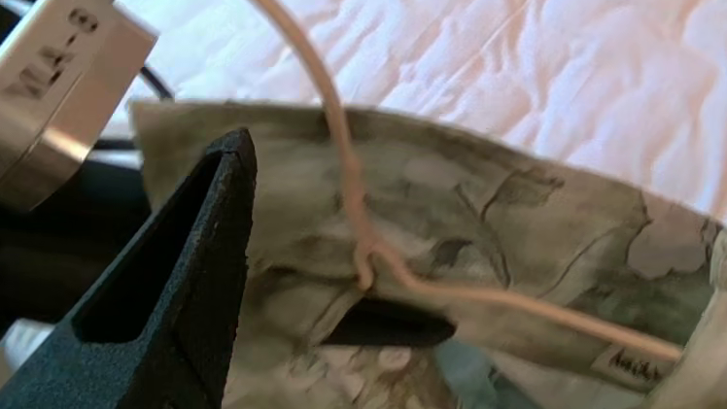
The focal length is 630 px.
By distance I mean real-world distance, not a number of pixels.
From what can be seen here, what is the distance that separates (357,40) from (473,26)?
127 millimetres

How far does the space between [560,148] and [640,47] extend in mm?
128

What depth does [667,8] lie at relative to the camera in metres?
0.556

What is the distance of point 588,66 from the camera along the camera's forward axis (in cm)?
56.7

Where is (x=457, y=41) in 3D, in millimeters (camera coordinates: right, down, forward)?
(97, -167, 626)

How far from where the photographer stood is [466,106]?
600 mm

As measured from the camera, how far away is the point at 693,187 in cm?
49.6

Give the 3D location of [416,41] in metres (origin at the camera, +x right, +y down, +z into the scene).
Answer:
(0.056, -0.170, 0.643)

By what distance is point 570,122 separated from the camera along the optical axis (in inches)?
21.87

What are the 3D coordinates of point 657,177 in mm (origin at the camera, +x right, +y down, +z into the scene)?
(255, -23, 509)

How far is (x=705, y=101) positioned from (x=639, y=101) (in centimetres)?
5.7

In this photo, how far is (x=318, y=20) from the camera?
0.692m

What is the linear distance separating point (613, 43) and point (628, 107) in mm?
71

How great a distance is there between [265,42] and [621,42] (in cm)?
38.1

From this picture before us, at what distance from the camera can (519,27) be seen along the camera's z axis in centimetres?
60.7

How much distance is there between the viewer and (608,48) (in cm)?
56.5

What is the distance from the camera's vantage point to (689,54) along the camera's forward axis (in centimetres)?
53.3
